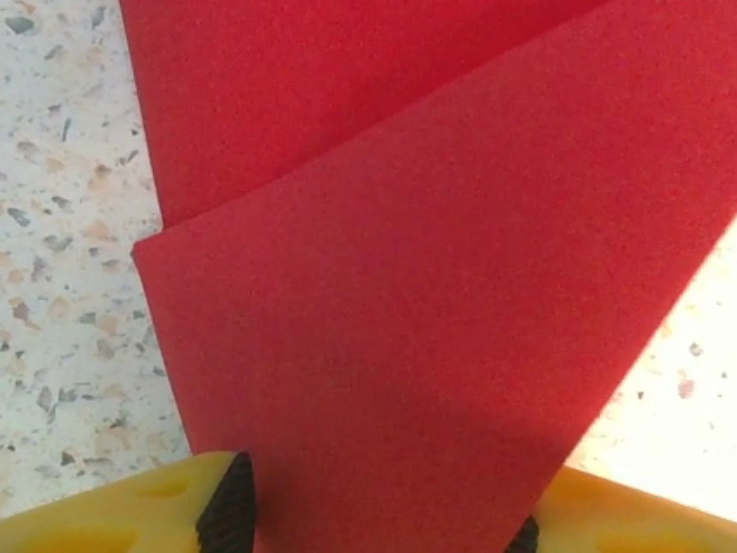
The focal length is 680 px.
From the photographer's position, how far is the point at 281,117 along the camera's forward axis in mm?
98

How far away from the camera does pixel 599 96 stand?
0.267ft

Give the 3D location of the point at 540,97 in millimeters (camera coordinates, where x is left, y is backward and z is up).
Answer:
(-22, -84, 23)

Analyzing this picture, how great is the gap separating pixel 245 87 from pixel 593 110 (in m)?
0.049

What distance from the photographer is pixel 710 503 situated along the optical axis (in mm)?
104

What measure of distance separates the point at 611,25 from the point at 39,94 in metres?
0.085

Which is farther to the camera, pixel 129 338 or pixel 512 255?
pixel 129 338

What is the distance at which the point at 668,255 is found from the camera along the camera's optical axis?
0.251ft

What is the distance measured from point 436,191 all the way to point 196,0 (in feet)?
0.155

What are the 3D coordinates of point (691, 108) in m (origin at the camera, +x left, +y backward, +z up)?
(-0.037, -0.076, 0.019)

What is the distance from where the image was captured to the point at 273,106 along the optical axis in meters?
0.098

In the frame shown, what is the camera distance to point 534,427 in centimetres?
8.1

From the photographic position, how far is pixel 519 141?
0.085 metres

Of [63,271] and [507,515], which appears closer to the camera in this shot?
[507,515]

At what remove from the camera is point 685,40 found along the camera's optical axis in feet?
0.254

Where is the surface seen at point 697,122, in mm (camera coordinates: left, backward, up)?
(-37, -75, 17)

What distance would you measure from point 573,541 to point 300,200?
0.053 metres

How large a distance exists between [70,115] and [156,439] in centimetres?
5.3

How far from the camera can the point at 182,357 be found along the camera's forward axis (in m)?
0.101
